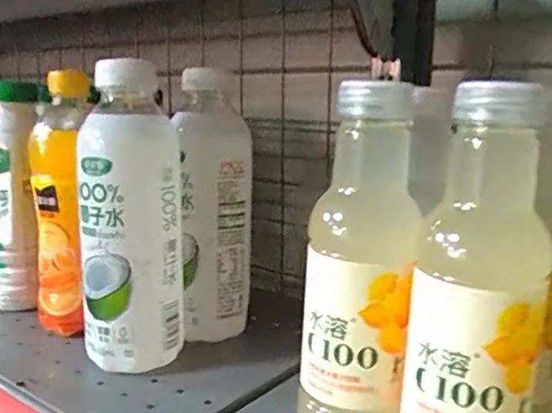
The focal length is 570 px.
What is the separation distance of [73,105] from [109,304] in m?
0.175

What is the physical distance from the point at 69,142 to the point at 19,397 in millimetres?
173

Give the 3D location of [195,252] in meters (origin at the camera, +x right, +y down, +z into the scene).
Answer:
(-0.061, 0.035, 0.431)

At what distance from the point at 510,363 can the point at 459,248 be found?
0.187ft

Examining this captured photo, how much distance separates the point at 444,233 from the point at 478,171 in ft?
0.111

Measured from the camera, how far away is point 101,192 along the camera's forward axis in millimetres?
372

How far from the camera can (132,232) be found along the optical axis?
37.7 centimetres

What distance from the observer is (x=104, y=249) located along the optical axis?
1.227ft

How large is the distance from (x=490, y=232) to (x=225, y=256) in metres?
0.218

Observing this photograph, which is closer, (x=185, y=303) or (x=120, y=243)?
(x=120, y=243)

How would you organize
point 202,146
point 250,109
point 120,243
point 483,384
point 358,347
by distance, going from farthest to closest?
point 250,109, point 202,146, point 120,243, point 358,347, point 483,384

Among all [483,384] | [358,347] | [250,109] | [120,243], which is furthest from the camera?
[250,109]

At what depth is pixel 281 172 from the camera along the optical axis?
60.2 centimetres

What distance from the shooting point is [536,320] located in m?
0.263

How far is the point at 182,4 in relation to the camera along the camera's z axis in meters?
0.663

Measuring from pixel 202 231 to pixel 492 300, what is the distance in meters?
0.234

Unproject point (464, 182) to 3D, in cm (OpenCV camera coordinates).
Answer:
(9.1, -1.2, 27.6)

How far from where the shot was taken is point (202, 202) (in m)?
0.430

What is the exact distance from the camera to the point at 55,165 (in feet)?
1.359

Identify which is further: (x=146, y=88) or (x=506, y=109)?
(x=146, y=88)

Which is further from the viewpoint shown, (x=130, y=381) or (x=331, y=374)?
(x=130, y=381)

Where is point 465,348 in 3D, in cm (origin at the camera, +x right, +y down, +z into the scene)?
(8.7, 6.6, 26.4)

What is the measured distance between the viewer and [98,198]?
0.374 metres
